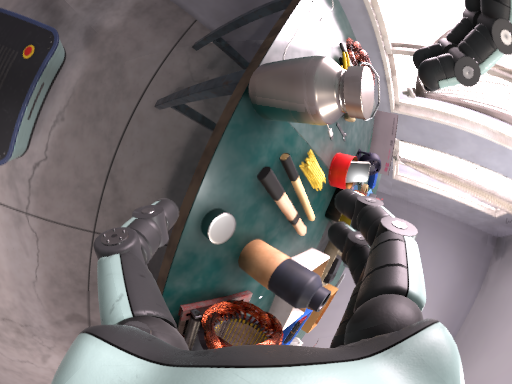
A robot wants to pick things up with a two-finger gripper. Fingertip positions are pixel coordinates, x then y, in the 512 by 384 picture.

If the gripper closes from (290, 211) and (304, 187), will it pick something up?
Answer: No

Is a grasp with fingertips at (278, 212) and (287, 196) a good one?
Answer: Yes

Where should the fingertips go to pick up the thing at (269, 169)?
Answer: [[280, 217], [291, 201]]

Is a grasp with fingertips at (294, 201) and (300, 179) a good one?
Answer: Yes

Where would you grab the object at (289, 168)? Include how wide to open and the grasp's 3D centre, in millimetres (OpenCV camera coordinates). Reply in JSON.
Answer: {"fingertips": [[293, 203], [304, 184]], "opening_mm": 53, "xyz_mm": [102, 4, 447]}

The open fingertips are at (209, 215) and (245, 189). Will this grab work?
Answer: No

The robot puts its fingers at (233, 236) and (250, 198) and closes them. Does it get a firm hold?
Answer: No

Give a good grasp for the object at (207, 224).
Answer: [[202, 242], [230, 206]]

